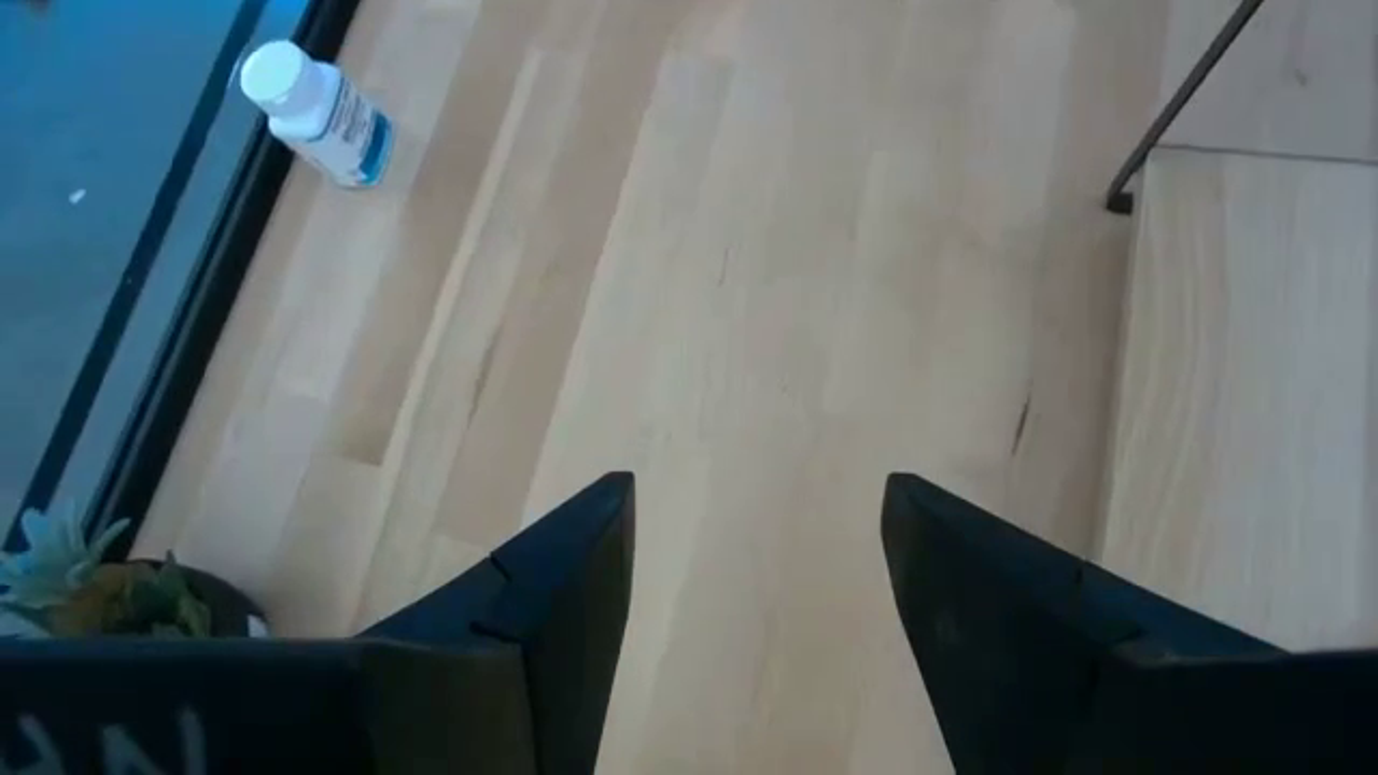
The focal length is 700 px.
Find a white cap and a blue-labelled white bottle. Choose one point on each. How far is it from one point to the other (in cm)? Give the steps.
White cap: at (280, 76), depth ~ 38.3 cm
Blue-labelled white bottle: at (328, 121), depth ~ 40.6 cm
Gap in the image plane ~ 2.2 cm
Depth gap = 40.6 - 38.3 = 2.3 cm
Distance = sqrt(gap in the image plane**2 + depth gap**2) = sqrt(2.2**2 + 2.3**2) = 3.2 cm
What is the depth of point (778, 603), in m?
0.34
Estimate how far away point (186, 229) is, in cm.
47.1
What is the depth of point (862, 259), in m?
0.38
